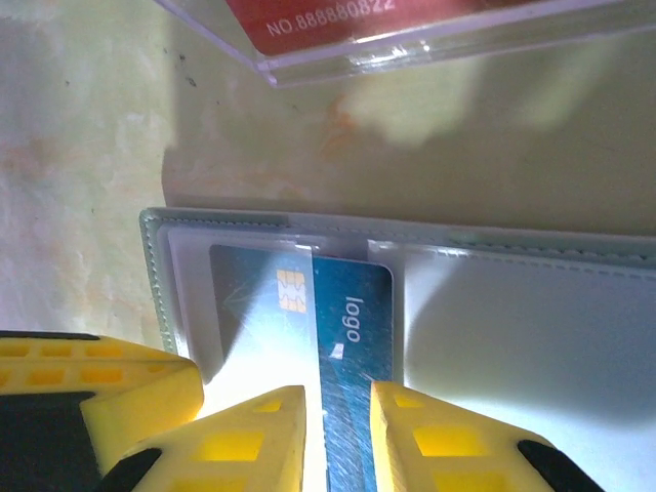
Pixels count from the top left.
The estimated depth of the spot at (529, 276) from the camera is 7.9cm.
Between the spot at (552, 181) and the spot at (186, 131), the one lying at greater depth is the spot at (186, 131).
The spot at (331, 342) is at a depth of 10.2cm.
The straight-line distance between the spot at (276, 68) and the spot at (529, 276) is 7.5cm.
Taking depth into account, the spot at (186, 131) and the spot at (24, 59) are 9.3cm apart.
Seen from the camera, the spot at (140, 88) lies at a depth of 12.5cm.
